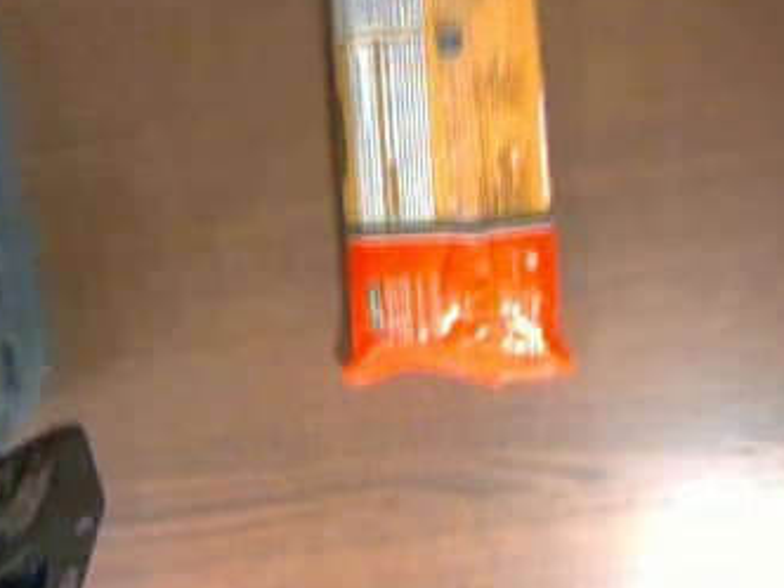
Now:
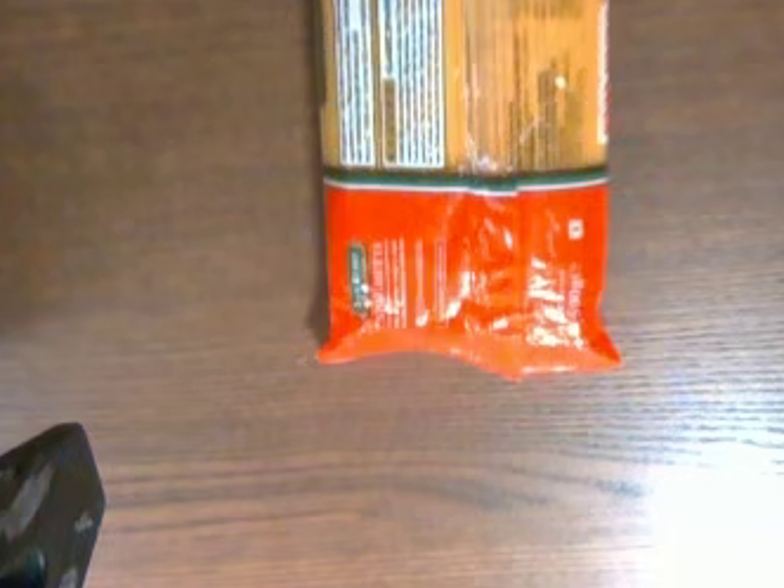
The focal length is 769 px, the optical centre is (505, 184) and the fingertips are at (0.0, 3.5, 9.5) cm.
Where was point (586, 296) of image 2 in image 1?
[544, 311]
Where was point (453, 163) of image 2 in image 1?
[441, 216]
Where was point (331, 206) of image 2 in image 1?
[353, 254]
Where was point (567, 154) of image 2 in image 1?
[522, 205]
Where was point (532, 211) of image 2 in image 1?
[499, 248]
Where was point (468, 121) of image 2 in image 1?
[450, 185]
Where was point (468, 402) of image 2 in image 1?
[461, 408]
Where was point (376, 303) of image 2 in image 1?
[389, 326]
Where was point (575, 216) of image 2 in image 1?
[531, 250]
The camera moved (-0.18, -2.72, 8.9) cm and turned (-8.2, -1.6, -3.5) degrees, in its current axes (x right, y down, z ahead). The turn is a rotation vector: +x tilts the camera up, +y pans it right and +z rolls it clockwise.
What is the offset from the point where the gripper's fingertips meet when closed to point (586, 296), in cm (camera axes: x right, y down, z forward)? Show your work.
Same point in image 1: (544, 311)
Lens distortion: small
Corrected for the turn = (544, 311) rotated by (8.2, 1.6, 3.5) degrees = (561, 203)
Parallax in y = 203 - 296 = -93 px
Pixels from centre = 203 - 184 = 19 px
Depth = (focal length * move down - pixels from centre * move ahead) / parallax = (769 * (-2.72) - 19 * 8.9) / (-93) = (-2091.68 - 169.1) / (-93) = -2260.78 / (-93) = 24.3 cm
Right of the camera = (x - centre x) * depth / focal length = (586 - 505) * 24.3 / 769 = 2.6 cm
Down from the camera = (y - centre y) * depth / focal length = (296 - 184) * 24.3 / 769 = 3.5 cm
From the fingertips = (right, down, depth) - fingertips = (2.6, 3.5, 24.3) - (0.0, 3.5, 9.5) = (2.6, 0.0, 14.8) cm
Would the fingertips close on that exact spot? no
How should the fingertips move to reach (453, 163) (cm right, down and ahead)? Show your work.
Same point in image 1: (441, 216)
Lens distortion: small
Corrected for the turn = (441, 216) rotated by (8.2, 1.6, 3.5) degrees = (464, 102)
Parallax in y = 102 - 163 = -61 px
Pixels from centre = 102 - 184 = -82 px
Depth = (focal length * move down - pixels from centre * move ahead) / parallax = (769 * (-2.72) - (-82) * 8.9) / (-61) = (-2091.68 - (-729.8)) / (-61) = -1361.88 / (-61) = 22.3 cm
Right of the camera = (x - centre x) * depth / focal length = (453 - 505) * 22.3 / 769 = -1.5 cm
Down from the camera = (y - centre y) * depth / focal length = (163 - 184) * 22.3 / 769 = -0.6 cm
From the fingertips = (right, down, depth) - fingertips = (-1.5, -0.6, 22.3) - (0.0, 3.5, 9.5) = (-1.5, -4.1, 12.8) cm
Would the fingertips close on that exact spot? no
